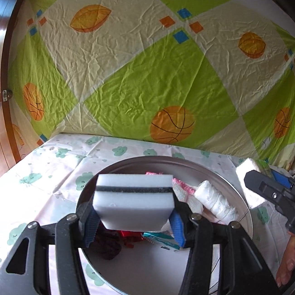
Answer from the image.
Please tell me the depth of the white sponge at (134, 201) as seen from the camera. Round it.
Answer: approx. 8 centimetres
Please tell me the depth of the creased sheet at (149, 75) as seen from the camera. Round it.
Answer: approx. 37 centimetres
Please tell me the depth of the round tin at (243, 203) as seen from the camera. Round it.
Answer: approx. 18 centimetres
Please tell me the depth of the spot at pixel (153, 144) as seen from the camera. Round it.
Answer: approx. 48 centimetres
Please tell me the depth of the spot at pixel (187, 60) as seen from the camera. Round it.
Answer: approx. 34 centimetres
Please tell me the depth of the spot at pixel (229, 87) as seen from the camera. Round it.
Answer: approx. 36 centimetres
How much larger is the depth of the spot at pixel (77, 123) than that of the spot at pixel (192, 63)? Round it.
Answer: approx. 11 centimetres
